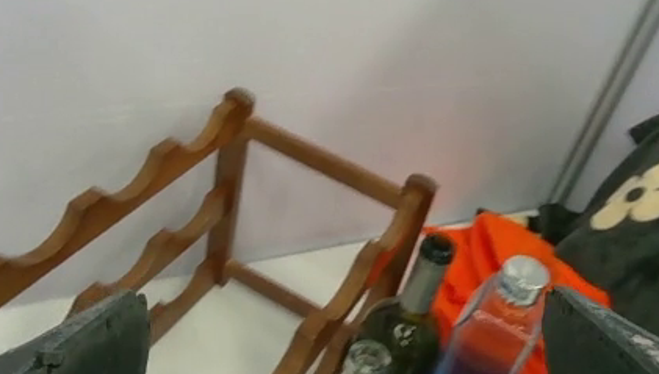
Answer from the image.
More than 200 cm between the camera and the spot at column 326, row 187?
a: Yes
b: No

b

More than 100 cm between the camera and the wine rack located at column 147, row 191?
a: No
b: Yes

a

More than 70 cm between the camera and the spot at column 540, row 124?
a: Yes
b: No

a

More than 60 cm between the camera and the spot at column 188, row 271?
a: Yes
b: No

a

More than 50 cm between the camera and the spot at column 597, row 168?
a: Yes
b: No

a

